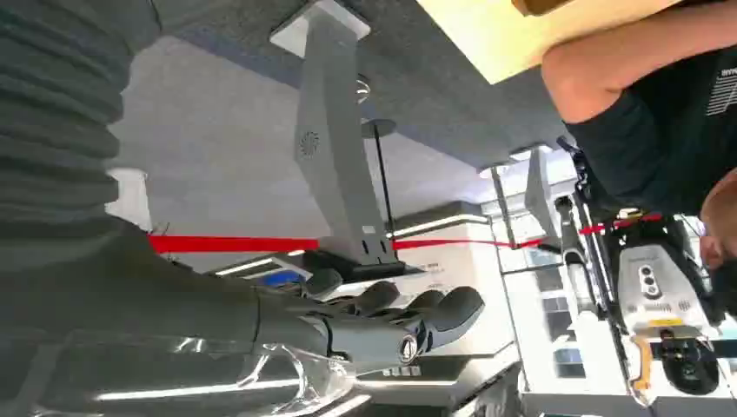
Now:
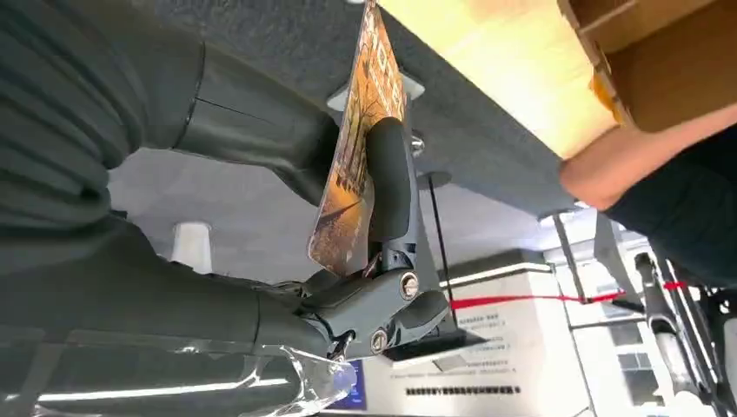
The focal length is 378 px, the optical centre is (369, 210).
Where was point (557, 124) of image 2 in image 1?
[484, 42]
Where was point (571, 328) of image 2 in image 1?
[503, 274]
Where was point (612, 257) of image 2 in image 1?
[539, 205]
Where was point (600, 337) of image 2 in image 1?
[527, 282]
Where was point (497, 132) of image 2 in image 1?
[441, 80]
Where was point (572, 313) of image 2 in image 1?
[503, 259]
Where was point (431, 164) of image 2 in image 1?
[376, 111]
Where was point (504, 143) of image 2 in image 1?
[447, 92]
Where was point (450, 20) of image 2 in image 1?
out of view
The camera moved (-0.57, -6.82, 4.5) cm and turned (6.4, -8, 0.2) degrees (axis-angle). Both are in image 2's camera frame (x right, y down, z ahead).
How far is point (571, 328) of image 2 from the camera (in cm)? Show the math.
Same point in image 1: (503, 274)
Lens distortion: small
With the camera's turn undone = (503, 274) rotated by (-6.4, 8, -0.2) degrees = (571, 324)
Disparity in y = 324 - 328 = -4 px, too small to triangulate
Depth by eye ≈ 541.7 cm
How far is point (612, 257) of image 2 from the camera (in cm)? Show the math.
Same point in image 1: (539, 205)
Lens distortion: small
With the camera's turn undone = (539, 205) rotated by (-6.4, 8, -0.2) degrees = (608, 248)
Disparity in y = 248 - 257 = -9 px, too small to triangulate
Depth by eye ≈ 309.6 cm
